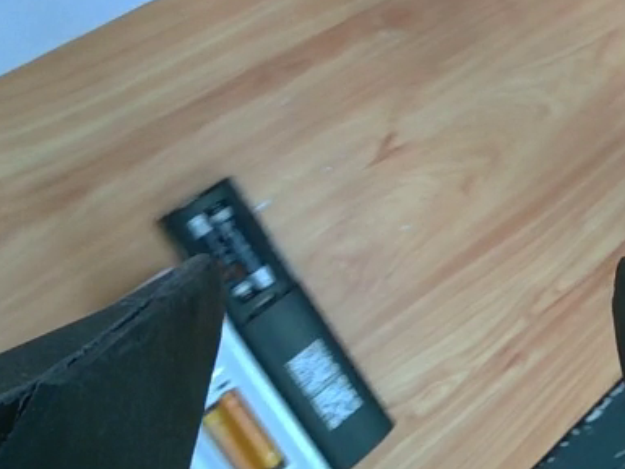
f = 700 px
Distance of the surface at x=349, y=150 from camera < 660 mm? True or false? true
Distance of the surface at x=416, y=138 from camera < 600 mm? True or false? true
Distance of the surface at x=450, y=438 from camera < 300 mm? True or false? false
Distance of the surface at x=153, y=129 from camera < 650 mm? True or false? true
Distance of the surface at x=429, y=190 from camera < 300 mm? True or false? false
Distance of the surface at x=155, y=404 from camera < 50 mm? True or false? false
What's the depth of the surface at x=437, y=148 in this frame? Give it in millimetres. 387 mm
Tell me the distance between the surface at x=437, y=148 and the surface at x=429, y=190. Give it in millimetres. 25 mm
